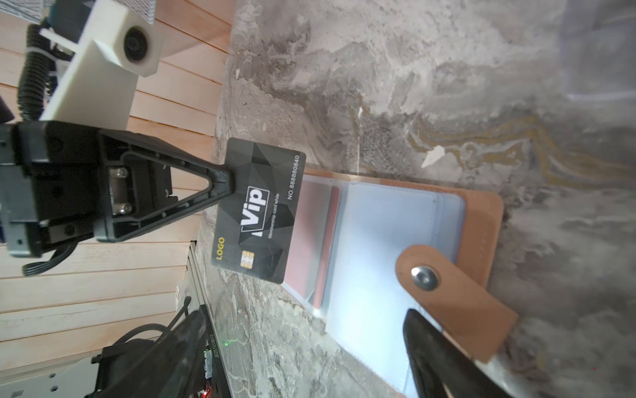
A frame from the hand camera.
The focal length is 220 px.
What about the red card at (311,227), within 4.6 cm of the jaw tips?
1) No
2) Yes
1)
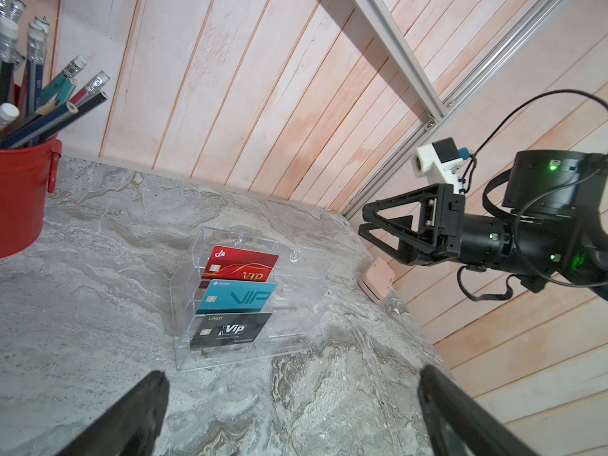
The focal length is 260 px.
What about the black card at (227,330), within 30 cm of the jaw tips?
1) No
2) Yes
2)
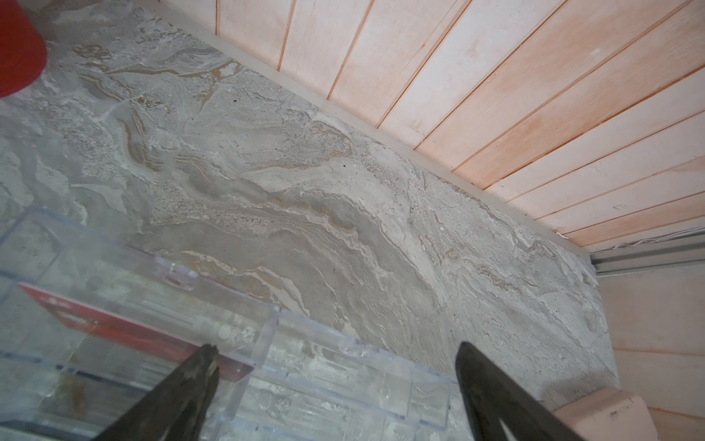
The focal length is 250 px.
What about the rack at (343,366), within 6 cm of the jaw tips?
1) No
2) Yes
1)
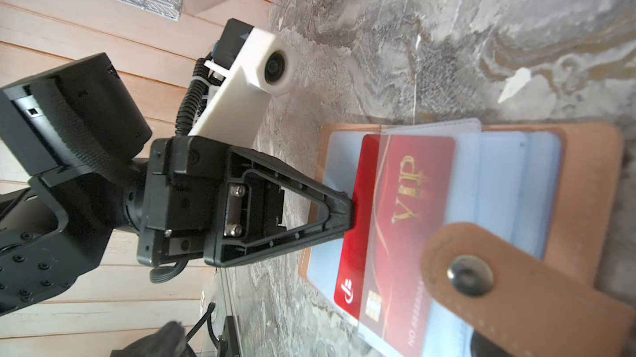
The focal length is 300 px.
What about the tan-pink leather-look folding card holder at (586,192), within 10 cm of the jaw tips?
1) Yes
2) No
1)
